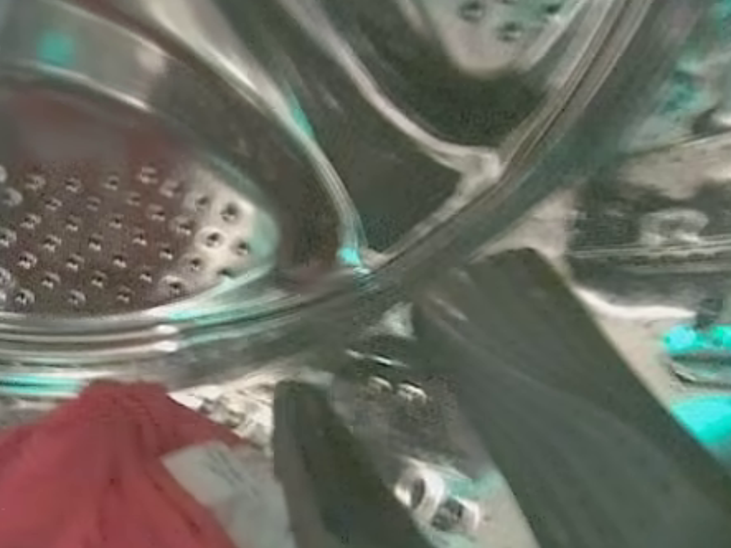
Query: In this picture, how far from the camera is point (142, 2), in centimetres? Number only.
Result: 34.9
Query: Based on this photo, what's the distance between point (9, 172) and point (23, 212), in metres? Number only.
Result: 0.020
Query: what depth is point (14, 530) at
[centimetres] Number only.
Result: 25.9
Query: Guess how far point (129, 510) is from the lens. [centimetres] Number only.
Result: 27.6
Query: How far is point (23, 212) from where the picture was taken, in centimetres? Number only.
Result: 36.2
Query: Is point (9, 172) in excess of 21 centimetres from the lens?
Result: Yes
